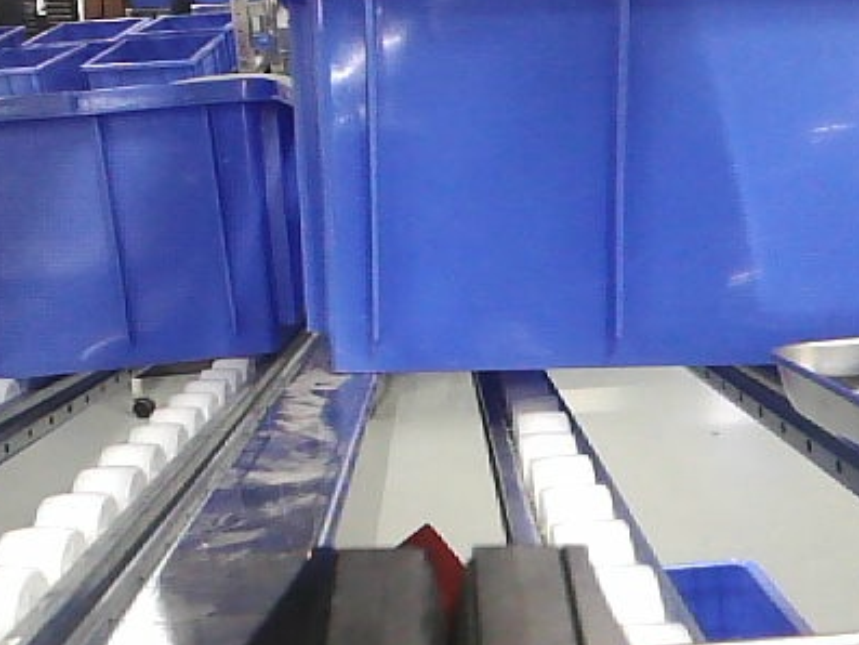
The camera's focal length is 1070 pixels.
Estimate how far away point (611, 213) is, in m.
0.452
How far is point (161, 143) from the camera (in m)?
0.637
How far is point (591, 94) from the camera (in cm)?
43.9
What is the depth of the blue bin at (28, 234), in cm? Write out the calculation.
Physical size ~ 16.7 cm
Edge pixels: (16, 97), (42, 373)
Size in pixels = sqrt((42 - 16)**2 + (373 - 97)**2) = 277 px
Depth = focal length * physical size / size in pixels = 1070 * 16.7 / 277 = 64.5 cm
